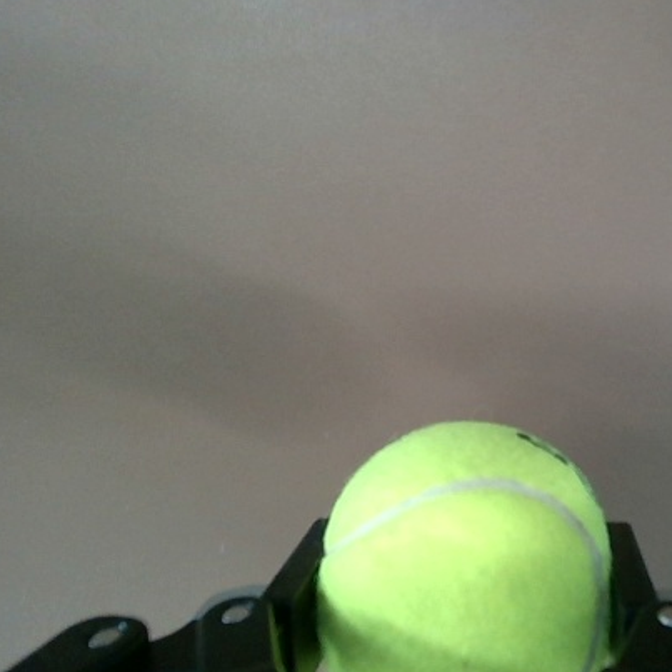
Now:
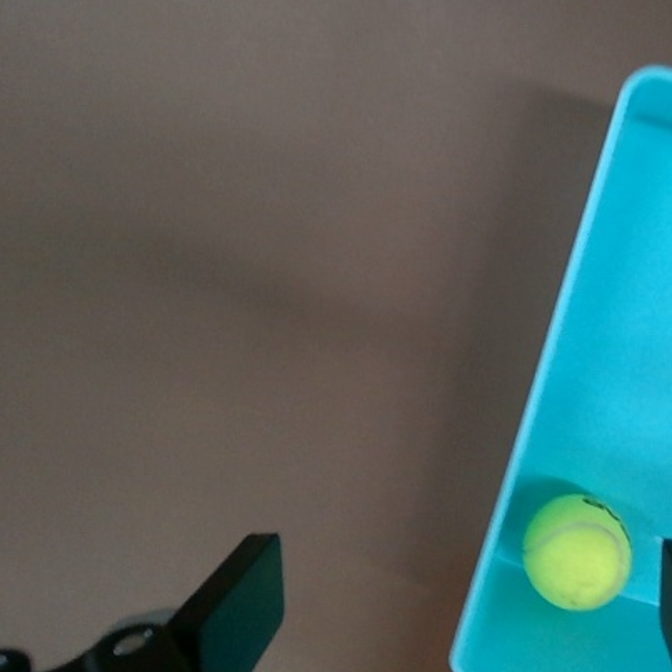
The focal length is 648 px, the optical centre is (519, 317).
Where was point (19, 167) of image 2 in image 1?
[190, 322]
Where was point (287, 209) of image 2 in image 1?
[584, 387]
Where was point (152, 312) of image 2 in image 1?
hidden
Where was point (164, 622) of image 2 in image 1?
on the gripper
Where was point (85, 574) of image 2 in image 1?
out of view
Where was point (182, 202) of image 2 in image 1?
[433, 375]
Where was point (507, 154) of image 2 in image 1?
out of view
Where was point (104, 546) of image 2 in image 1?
out of view
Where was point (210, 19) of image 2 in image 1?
[507, 129]
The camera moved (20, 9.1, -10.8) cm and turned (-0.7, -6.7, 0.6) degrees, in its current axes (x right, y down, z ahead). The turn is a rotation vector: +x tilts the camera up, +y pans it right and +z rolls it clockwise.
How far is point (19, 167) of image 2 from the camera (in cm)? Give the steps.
Same point in image 1: (190, 322)
Lens distortion: too large to triangulate
Depth ≈ 38.9 cm
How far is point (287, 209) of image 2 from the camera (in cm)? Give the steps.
Same point in image 1: (584, 387)
Lens distortion: small
Corrected for the turn = (584, 387) rotated by (0.7, 6.7, -0.6) degrees = (662, 379)
Shift in x = 662 − 287 = 375 px
Pixels from centre = 662 − 519 = 143 px
Depth = (focal length × move right − pixels from centre × move ahead) ÷ shift = (648 × 20 − 143 × (-10.8)) ÷ 375 = (12960 − (-1544.4)) ÷ 375 = 14504.4 ÷ 375 = 38.7 cm
